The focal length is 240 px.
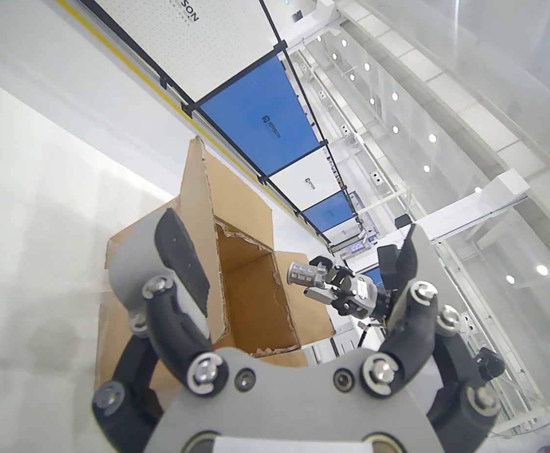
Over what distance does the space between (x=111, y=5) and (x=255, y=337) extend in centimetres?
232.3

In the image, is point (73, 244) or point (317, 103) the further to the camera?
point (317, 103)

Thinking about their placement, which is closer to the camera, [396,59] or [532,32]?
[532,32]

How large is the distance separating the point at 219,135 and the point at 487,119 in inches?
311.88

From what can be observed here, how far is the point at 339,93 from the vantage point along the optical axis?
9.558 m

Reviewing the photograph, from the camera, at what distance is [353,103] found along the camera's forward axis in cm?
965.1

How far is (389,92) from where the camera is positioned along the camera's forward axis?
8.526 m

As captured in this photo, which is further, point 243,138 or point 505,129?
point 505,129

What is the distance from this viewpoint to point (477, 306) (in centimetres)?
744.7

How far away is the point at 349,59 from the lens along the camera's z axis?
368.80 inches

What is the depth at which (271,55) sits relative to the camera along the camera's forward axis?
2.071m

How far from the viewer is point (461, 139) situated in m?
6.730

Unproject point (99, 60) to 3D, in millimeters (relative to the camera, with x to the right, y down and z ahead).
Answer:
(-1165, -1089, 1500)

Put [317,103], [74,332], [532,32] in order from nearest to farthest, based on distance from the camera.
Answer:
1. [74,332]
2. [532,32]
3. [317,103]

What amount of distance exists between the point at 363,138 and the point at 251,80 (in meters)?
8.628

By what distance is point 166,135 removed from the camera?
6.134ft

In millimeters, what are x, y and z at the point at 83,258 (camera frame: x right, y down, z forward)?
(-287, 49, 366)

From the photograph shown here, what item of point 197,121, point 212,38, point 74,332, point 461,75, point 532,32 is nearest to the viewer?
point 74,332

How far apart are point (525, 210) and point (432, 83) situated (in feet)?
15.897

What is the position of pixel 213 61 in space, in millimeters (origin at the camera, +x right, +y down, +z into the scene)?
(-552, -1459, 2003)

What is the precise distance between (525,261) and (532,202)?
2.004 meters

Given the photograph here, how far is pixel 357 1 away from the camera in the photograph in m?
8.418

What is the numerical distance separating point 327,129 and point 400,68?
3.424 meters
